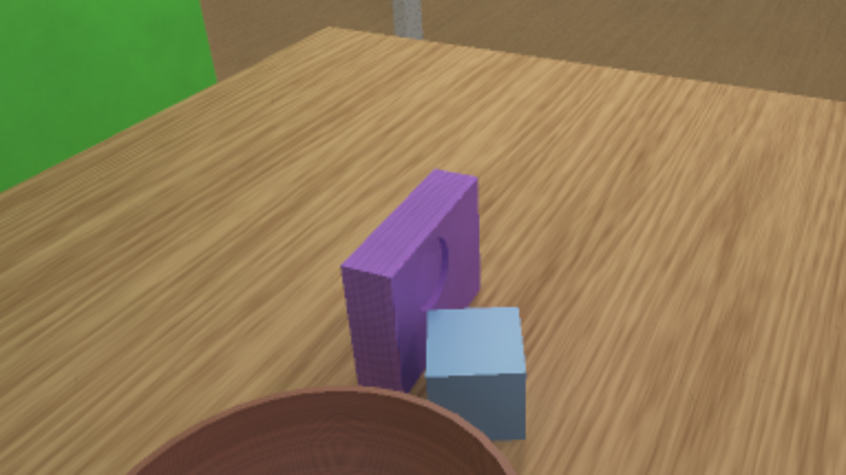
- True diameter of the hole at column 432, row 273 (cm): 3
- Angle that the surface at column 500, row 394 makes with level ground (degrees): 90
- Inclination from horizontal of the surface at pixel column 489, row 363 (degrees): 2
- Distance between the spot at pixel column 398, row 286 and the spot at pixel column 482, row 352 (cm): 4
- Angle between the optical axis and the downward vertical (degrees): 57
